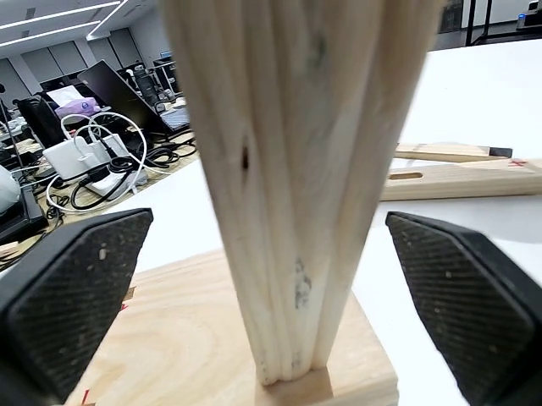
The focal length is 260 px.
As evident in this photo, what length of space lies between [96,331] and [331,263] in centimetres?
6.8

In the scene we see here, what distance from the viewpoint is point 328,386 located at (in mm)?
121

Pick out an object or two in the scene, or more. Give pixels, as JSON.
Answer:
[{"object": "leg", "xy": [305, 170]}]

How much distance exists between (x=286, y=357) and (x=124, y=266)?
75 mm

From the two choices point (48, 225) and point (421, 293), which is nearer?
point (421, 293)

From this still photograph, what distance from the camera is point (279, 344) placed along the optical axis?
0.103 m

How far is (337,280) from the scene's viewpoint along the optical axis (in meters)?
0.087

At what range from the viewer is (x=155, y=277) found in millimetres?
219

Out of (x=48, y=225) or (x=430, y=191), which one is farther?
(x=48, y=225)

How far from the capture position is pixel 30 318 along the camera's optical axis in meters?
0.047

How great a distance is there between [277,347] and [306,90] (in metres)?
0.098

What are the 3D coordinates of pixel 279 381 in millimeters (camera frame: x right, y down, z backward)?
(5, 84, -125)

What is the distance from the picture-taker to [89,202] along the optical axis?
489 millimetres

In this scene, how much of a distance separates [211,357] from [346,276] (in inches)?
4.05

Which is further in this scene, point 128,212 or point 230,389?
point 230,389

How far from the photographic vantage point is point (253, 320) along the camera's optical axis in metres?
0.094

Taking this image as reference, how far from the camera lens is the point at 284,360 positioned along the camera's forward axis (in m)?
0.110

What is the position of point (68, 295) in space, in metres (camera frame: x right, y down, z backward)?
(-0.044, 0.019, -0.057)
